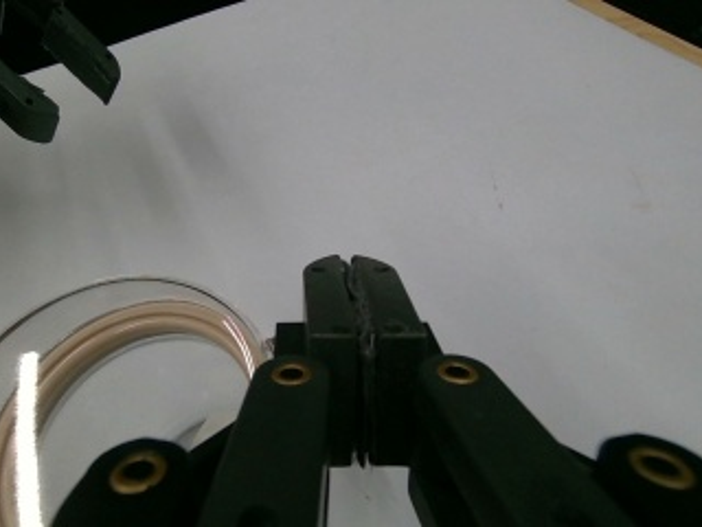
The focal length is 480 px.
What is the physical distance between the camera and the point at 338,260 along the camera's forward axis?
122 mm

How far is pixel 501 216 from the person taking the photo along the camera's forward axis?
0.268m

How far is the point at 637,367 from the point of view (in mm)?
214

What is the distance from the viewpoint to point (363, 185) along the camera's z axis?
28.8 centimetres

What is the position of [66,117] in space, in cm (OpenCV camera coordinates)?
(-22.0, -11.3, 34.9)

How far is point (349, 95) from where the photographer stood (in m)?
0.342

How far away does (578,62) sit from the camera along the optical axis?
346 mm

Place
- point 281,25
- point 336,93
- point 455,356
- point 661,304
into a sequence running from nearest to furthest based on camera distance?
point 455,356
point 661,304
point 336,93
point 281,25

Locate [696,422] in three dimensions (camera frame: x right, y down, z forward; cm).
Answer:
(13.5, 6.3, 20.0)

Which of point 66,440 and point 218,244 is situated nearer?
point 66,440

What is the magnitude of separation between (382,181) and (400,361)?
0.220 m

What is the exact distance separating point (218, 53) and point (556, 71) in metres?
0.259

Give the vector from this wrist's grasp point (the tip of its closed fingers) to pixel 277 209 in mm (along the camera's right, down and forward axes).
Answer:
(-42, -38, 167)

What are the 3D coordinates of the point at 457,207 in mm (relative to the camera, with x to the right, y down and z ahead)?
(59, -31, 273)

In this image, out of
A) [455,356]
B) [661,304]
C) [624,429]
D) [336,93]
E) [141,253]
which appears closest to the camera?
[455,356]

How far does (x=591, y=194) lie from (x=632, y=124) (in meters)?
0.069

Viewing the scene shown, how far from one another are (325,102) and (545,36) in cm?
17.4

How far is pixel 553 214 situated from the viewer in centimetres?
26.7

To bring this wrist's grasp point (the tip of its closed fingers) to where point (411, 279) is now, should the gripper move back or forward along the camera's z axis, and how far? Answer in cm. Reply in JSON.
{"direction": "forward", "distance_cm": 13.3}

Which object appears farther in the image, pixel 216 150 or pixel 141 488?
pixel 216 150

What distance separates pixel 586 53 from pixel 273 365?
0.371 meters

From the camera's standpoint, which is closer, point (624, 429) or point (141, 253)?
point (624, 429)

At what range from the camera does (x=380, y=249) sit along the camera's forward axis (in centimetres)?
25.8

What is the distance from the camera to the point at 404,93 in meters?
0.338

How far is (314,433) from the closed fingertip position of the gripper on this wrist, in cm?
5.6

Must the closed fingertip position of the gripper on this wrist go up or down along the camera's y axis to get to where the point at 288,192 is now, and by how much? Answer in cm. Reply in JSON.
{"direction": "up", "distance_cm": 5.0}
